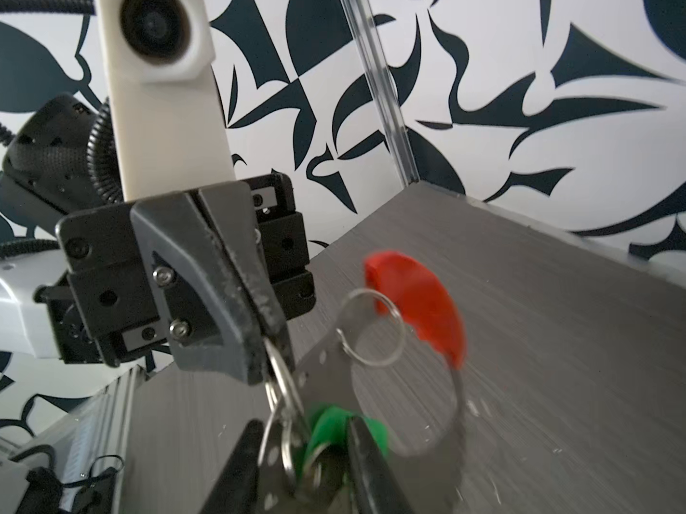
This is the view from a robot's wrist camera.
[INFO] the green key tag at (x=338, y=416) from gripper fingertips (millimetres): 16
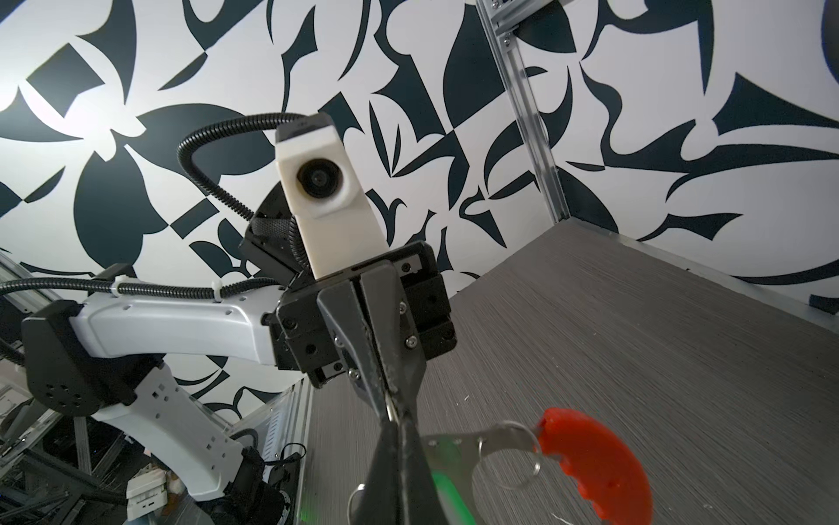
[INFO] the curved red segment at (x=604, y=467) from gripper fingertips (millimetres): 79
